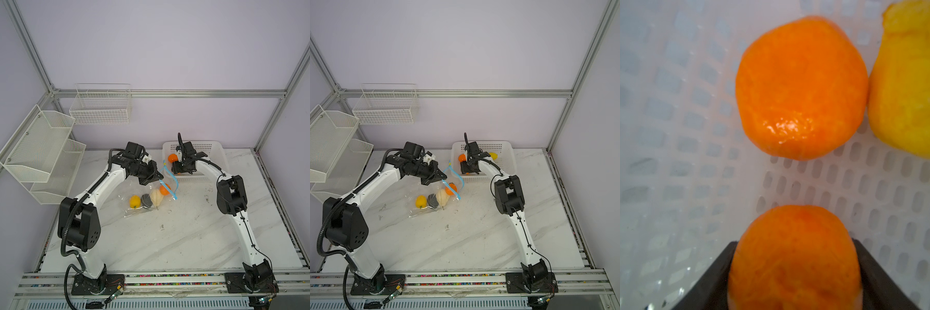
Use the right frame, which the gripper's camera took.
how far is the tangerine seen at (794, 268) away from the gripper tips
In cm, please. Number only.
3.4
